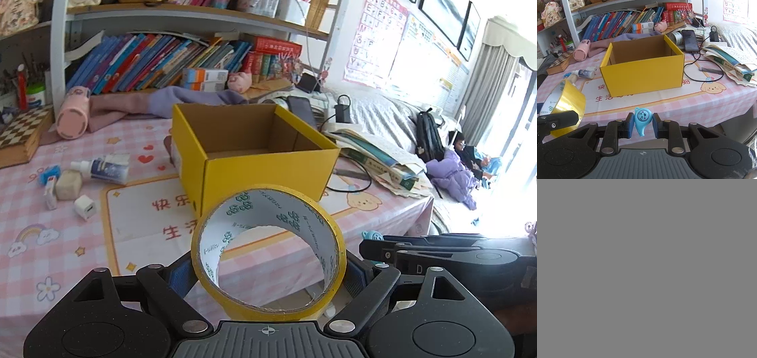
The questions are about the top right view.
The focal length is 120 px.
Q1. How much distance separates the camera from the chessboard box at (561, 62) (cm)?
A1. 59

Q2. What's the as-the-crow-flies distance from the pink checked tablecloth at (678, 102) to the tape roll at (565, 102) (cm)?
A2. 30

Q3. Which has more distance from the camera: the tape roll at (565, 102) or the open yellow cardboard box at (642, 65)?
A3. open yellow cardboard box

